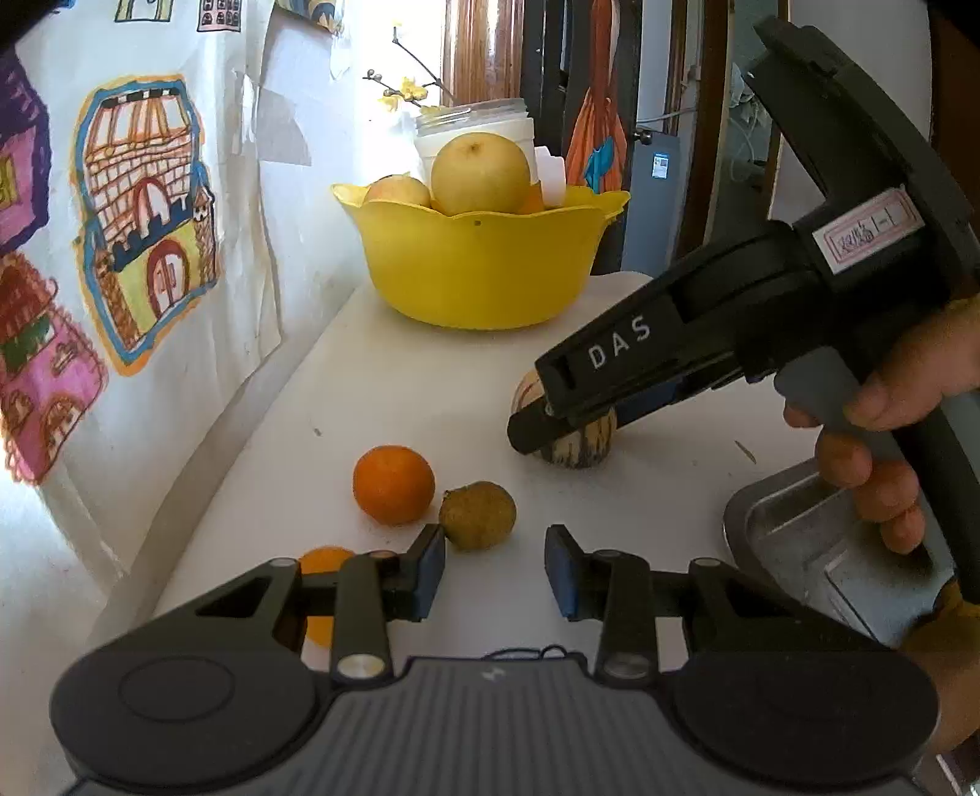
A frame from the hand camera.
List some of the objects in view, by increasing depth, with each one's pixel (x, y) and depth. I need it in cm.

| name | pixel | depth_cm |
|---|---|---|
| orange fruit | [318, 560] | 12.7 |
| brown round fruit | [480, 515] | 15.4 |
| orange fruit | [393, 485] | 16.6 |
| metal tray | [791, 529] | 17.7 |
| striped melon | [585, 447] | 19.6 |
| brown round fruit | [476, 171] | 20.4 |
| clear plastic jar | [509, 119] | 24.0 |
| yellow bowl | [477, 270] | 25.7 |
| brown round fruit | [404, 188] | 26.7 |
| yellow flower | [410, 89] | 27.2 |
| orange fruit | [533, 202] | 27.4 |

